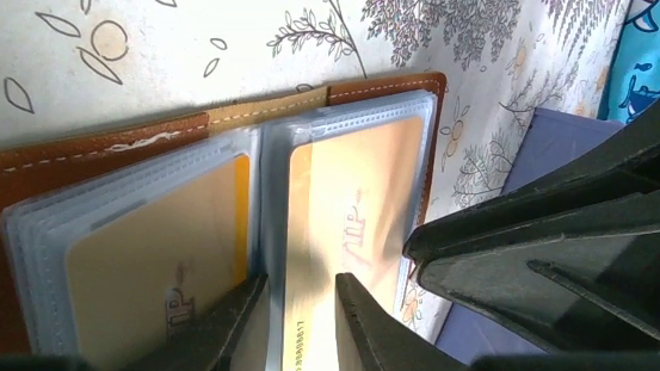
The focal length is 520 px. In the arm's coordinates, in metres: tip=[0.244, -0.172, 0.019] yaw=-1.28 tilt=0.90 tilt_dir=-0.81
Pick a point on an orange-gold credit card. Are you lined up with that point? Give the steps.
Orange-gold credit card: at (316, 315)
Spot straight below the gripper: (295, 272)
Error right in the image ≈ 0.010 m
Error up in the image ≈ -0.023 m
Image right, in the arm's axes = (cos(yaw), sin(yaw)) = (cos(-1.28), sin(-1.28)) = (0.287, -0.958)
Image up, in the arm's axes = (-sin(yaw), cos(yaw)) = (0.958, 0.287)
Move = error right * image right + error up * image up = 0.010 * (0.287, -0.958) + (-0.023) * (0.958, 0.287) = (-0.019, -0.016) m
New position = tip + move = (0.244, -0.172) + (-0.019, -0.016) = (0.225, -0.188) m
Length of the move = sqrt((-0.019)^2 + (-0.016)^2) = 0.025 m
Lined up (within 0.02 m)? 0.025 >= 0.02, so no
